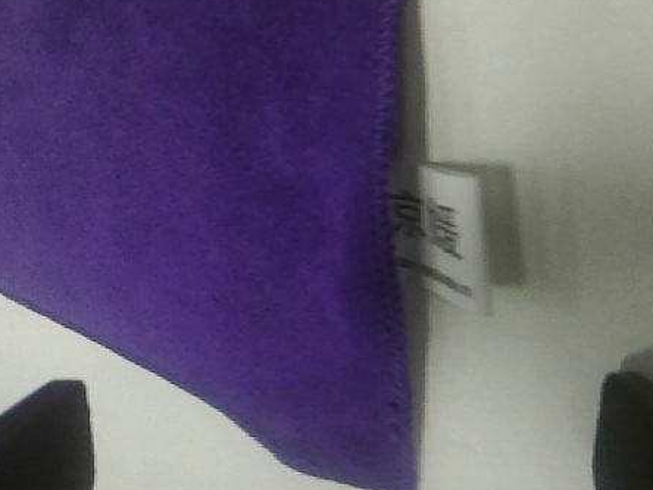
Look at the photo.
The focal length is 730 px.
lateral and vertical gripper move to the tag at pixel column 449, row 236	Right by 1.6 centimeters, up by 3.1 centimeters
TCP advance needed to reach the tag at pixel column 449, row 236	0.6 centimeters
